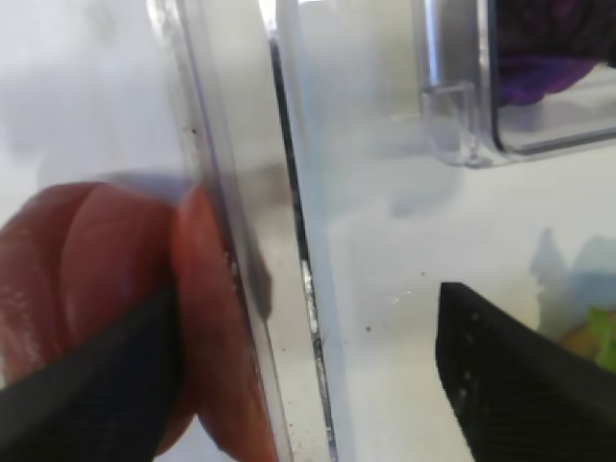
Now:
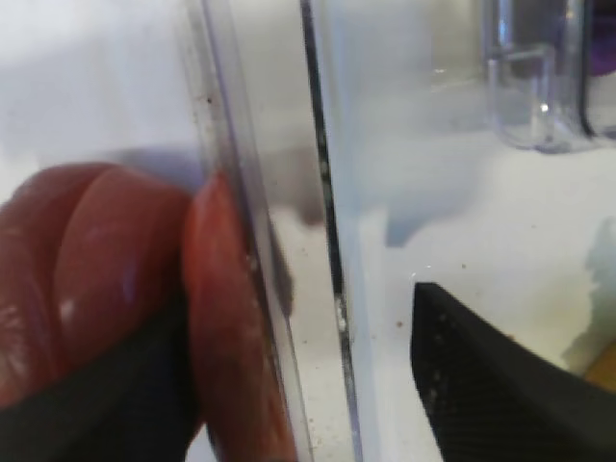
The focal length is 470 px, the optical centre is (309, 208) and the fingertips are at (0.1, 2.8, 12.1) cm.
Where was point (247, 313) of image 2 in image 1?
[229, 301]
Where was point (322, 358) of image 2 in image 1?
[299, 362]
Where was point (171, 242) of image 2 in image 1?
[160, 246]
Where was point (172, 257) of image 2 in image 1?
[162, 258]
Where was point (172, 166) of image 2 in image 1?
[159, 185]
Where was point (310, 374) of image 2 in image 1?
[288, 379]
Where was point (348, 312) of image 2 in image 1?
[320, 316]
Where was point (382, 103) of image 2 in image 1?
[344, 130]
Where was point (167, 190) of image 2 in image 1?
[155, 203]
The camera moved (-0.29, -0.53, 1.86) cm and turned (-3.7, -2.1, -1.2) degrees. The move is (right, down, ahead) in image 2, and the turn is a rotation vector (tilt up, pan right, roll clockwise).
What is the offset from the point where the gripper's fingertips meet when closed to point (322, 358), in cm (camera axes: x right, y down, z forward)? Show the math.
Match in image 1: (299, 362)
Lens distortion: small
With the camera's turn undone = (299, 362) rotated by (3.7, 2.1, 1.2) degrees = (313, 329)
Shift in y = 329 - 358 = -29 px
Pixels from centre = 329 - 208 = 121 px
Depth = (focal length × move down - pixels from centre × move ahead) / shift = (470 × (-0.53) - 121 × 1.86) / (-29) = (-249.1 - 225.06) / (-29) = -474.16 / (-29) = 16.4 cm
Right of the camera = (x - centre x) × depth / focal length = (322 - 309) × 16.4 / 470 = 0.5 cm
Down from the camera = (y - centre y) × depth / focal length = (358 - 208) × 16.4 / 470 = 5.2 cm
From the fingertips = (right, down, depth) - fingertips = (0.5, 5.2, 16.4) - (0.1, 2.8, 12.1) = (0.4, 2.4, 4.3) cm
Between the fingers? no
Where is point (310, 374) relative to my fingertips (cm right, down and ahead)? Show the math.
Match in image 1: (288, 379)
Lens distortion: small
With the camera's turn undone = (288, 379) rotated by (3.7, 2.1, 1.2) degrees = (302, 345)
Shift in y = 345 - 374 = -29 px
Pixels from centre = 345 - 208 = 137 px
Depth = (focal length × move down - pixels from centre × move ahead) / shift = (470 × (-0.53) - 137 × 1.86) / (-29) = (-249.1 - 254.82) / (-29) = -503.92 / (-29) = 17.4 cm
Right of the camera = (x - centre x) × depth / focal length = (310 - 309) × 17.4 / 470 = 0.0 cm
Down from the camera = (y - centre y) × depth / focal length = (374 - 208) × 17.4 / 470 = 6.1 cm
From the fingertips = (right, down, depth) - fingertips = (0.0, 6.1, 17.4) - (0.1, 2.8, 12.1) = (-0.1, 3.3, 5.3) cm
Between the fingers? no
